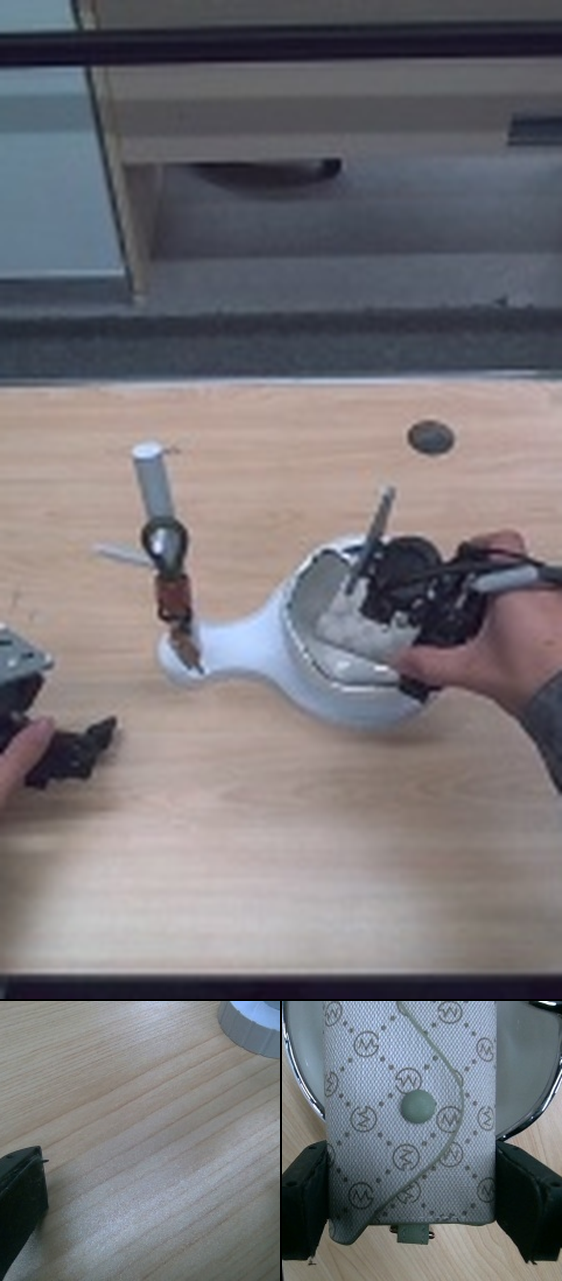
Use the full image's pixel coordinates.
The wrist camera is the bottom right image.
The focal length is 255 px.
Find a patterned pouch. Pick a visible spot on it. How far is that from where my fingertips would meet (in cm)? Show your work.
Where the fingertips would meet: at (408, 1155), depth: about 11.2 cm
Patterned pouch: at (410, 1111), depth: about 7.8 cm
Ahead = object depth - fingertip depth = 7.8 - 11.2 = -3.4 cm
Right of the fingertips: about -0.2 cm
Down from the fingertips: about -1.6 cm
Distance = sqrt(ahead^2 + right^2 + down^2) = sqrt((-3.4)^2 + (-0.2)^2 + (-1.6)^2) = 3.8 cm
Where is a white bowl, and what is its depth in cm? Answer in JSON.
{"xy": [302, 1071], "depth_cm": 11.9}
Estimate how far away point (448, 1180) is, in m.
0.081
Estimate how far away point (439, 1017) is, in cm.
7.8
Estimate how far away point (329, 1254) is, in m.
0.206
